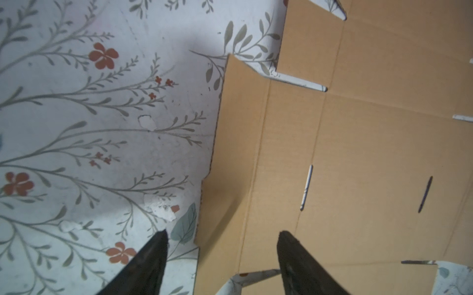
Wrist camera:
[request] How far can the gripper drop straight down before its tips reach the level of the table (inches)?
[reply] 1.2 inches
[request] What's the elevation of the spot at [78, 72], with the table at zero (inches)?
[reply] 0.0 inches
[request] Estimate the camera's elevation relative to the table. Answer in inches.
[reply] 4.3 inches
